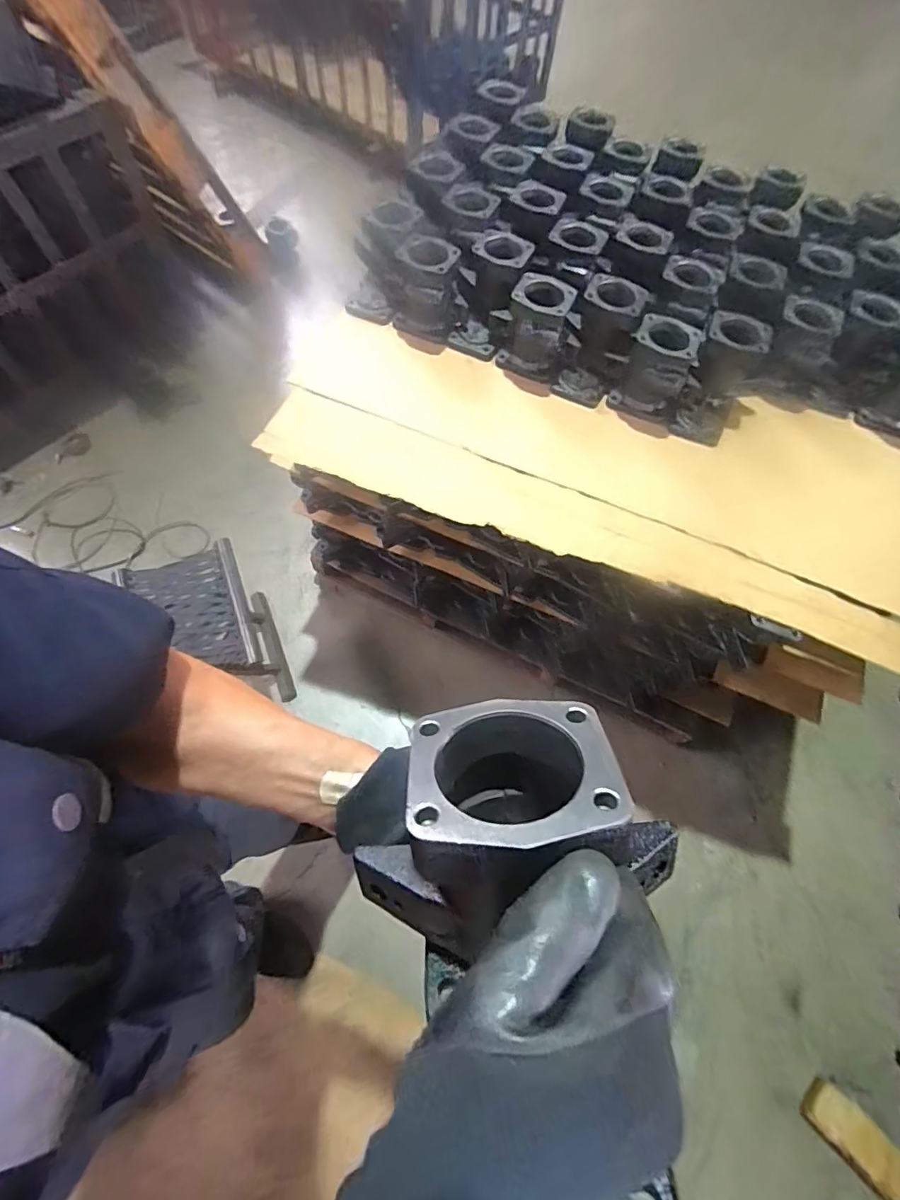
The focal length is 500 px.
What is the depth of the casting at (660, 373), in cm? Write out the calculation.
Opposite edges: (679, 319), (637, 416)
Real size ≈ 18.7 cm
Apparent size = √((679 − 637)² + (416 − 319)²) = 106 px
Distance = focal length × real size / apparent size = 500 × 18.7 / 106 = 88.2 cm
